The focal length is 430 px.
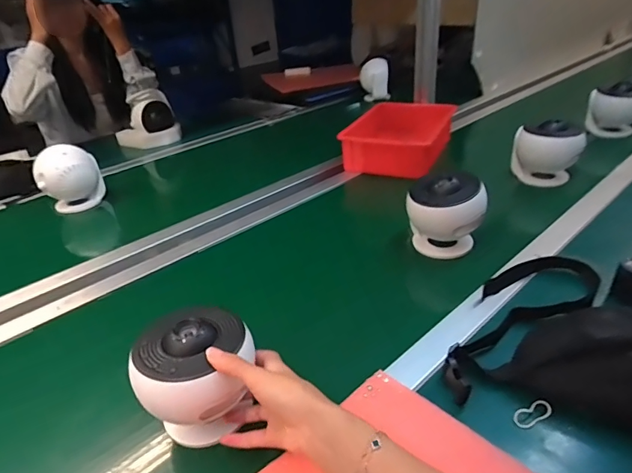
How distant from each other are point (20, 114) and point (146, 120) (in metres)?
0.311

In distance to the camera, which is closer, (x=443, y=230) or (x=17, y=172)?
(x=443, y=230)

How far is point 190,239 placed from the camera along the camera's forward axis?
2.717ft

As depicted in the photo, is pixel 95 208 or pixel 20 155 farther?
pixel 20 155

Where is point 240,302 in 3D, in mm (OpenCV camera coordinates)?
(-156, 136, 891)

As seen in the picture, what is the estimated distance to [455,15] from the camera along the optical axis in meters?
1.469

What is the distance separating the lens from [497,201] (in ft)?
3.149

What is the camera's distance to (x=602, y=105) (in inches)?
42.57

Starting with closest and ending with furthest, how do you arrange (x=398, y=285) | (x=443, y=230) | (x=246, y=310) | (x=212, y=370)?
1. (x=212, y=370)
2. (x=443, y=230)
3. (x=398, y=285)
4. (x=246, y=310)

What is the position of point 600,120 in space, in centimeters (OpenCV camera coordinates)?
(73.6, -29.9, 111.6)

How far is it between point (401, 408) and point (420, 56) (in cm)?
95.7

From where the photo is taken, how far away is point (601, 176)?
3.507 ft

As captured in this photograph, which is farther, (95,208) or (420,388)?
(95,208)

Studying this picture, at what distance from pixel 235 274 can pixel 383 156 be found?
403mm

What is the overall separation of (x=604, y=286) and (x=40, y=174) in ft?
3.281

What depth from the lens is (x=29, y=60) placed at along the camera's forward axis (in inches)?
45.93

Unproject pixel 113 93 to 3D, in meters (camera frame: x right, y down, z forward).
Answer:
(-0.686, -0.486, 1.464)

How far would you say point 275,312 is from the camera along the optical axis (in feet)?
2.861

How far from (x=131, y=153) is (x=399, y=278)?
3.177ft

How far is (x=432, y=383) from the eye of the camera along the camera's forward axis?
45.5 centimetres

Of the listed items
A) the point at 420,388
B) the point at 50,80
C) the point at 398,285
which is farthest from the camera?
the point at 50,80

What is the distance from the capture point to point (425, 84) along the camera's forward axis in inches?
44.94

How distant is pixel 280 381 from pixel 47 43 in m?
1.322
